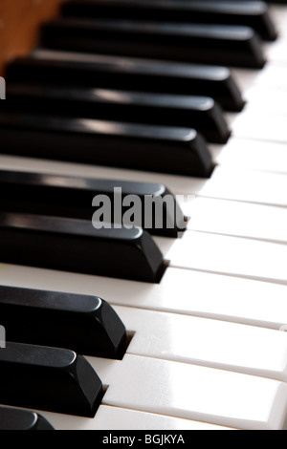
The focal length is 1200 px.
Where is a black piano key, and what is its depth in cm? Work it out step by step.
Pixel: (129, 75)
Endpoints: (7, 66), (236, 85)
Size in pixels = √((236 - 7)² + (85 - 66)²) = 230 px
True size ≈ 8.5 cm
Distance from the camera = focal length × true size / size in pixels = 1200 × 8.5 / 230 = 44.3 cm
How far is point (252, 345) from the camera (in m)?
0.325
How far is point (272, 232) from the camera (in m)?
0.367
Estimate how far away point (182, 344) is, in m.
0.327
